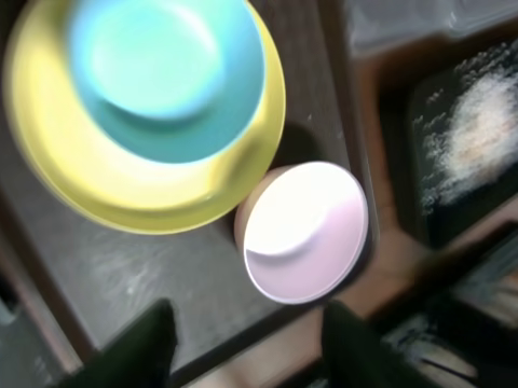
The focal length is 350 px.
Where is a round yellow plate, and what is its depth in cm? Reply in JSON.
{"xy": [147, 197], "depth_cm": 26.6}
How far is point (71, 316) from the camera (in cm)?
26.3
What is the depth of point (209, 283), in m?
0.309
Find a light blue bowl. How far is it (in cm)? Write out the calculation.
Pixel: (168, 70)
Edge pixels: (76, 81), (263, 81)
Apparent span = 263 - 76 = 187 px
Real span ≈ 12.2 cm
Distance = focal length × real span / apparent span = 350 × 12.2 / 187 = 22.8 cm
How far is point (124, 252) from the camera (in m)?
0.270
